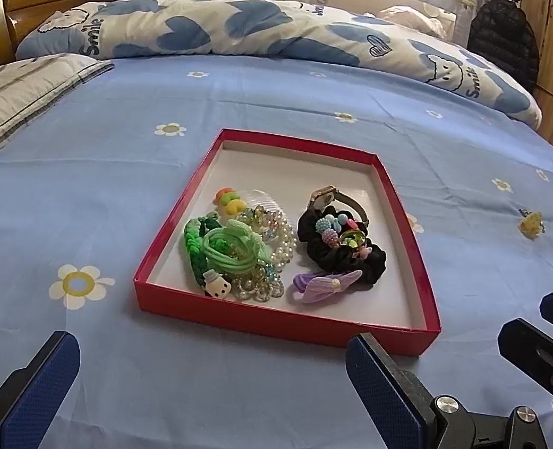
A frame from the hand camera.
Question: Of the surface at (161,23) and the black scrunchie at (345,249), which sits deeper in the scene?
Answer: The surface at (161,23), I'd say.

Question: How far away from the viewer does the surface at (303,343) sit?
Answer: I'd say 20.4cm.

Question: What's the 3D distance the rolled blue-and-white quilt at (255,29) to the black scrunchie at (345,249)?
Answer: 83.2cm

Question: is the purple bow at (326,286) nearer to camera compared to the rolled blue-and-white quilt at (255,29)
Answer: yes

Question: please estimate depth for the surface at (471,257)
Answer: Depth: 32.0cm.

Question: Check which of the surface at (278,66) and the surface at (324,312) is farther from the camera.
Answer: The surface at (278,66) is more distant.

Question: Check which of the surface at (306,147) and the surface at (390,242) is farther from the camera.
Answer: The surface at (306,147) is the more distant one.

